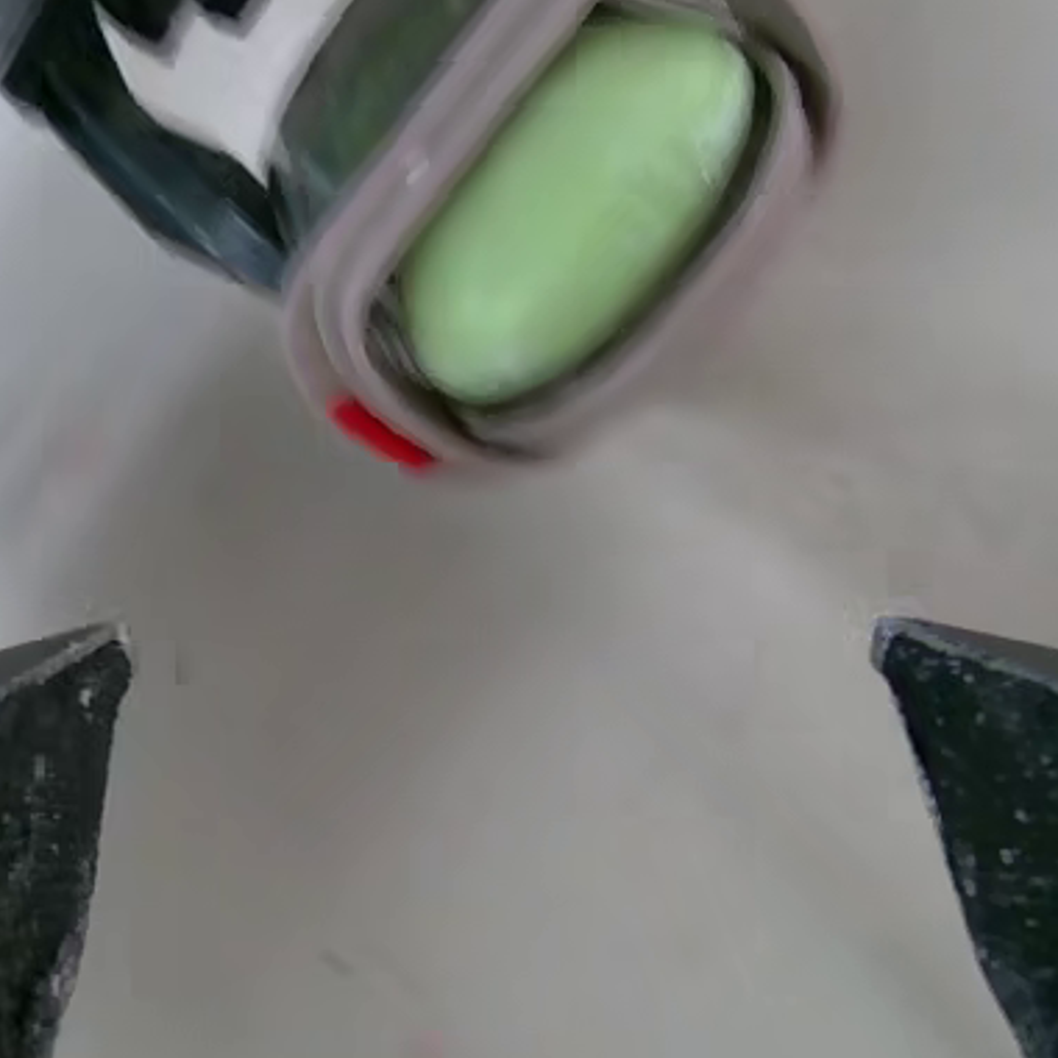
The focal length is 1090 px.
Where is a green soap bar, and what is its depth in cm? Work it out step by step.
Position in the image: (594, 193)
Endpoints: (443, 391), (714, 30)
Span in the image = sqrt((714 - 443)**2 + (391 - 30)**2) = 451 px
True span ~ 5.0 cm
Depth = focal length * true span / span in the image = 1090 * 5.0 / 451 = 12.1 cm
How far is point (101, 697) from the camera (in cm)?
9.3
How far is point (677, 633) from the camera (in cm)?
16.0
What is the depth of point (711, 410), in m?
0.168
